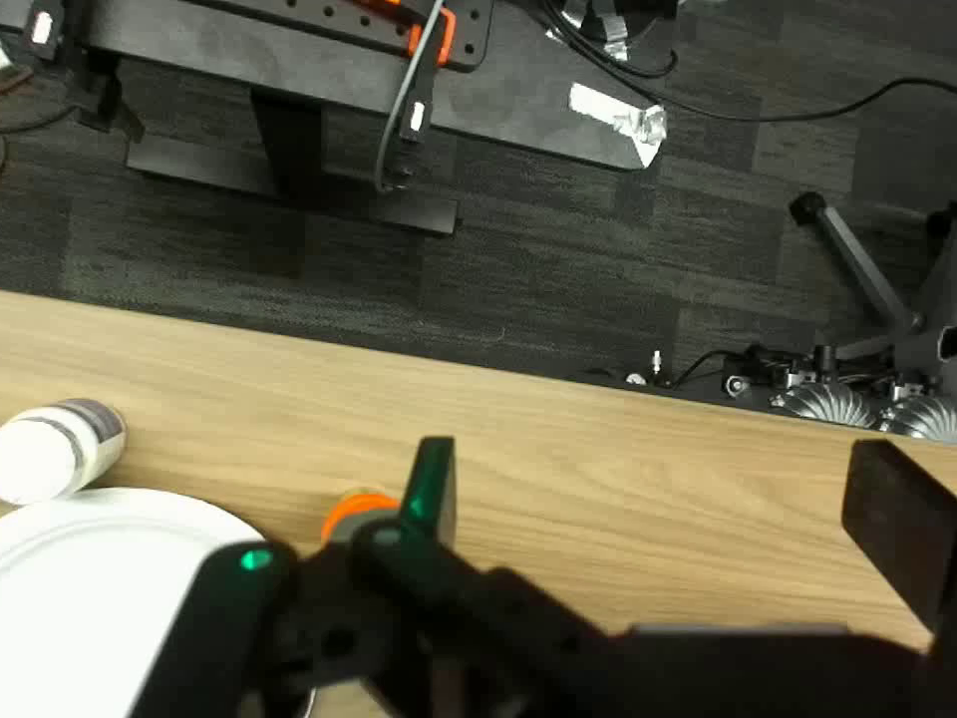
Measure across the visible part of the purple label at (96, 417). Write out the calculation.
True size ~ 3.3 cm
Edge pixels: (72, 399), (118, 435)
Apparent size = sqrt((118 - 72)**2 + (435 - 399)**2) = 58 px
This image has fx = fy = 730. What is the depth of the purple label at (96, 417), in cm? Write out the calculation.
Distance from the camera = focal length * true size / apparent size = 730 * 3.3 / 58 = 41.5 cm
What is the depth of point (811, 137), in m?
1.739
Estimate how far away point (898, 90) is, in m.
1.792
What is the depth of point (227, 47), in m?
0.502
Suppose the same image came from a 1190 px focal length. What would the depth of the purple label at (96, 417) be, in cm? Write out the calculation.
Distance from the camera = focal length * true size / apparent size = 1190 * 3.3 / 58 = 67.7 cm
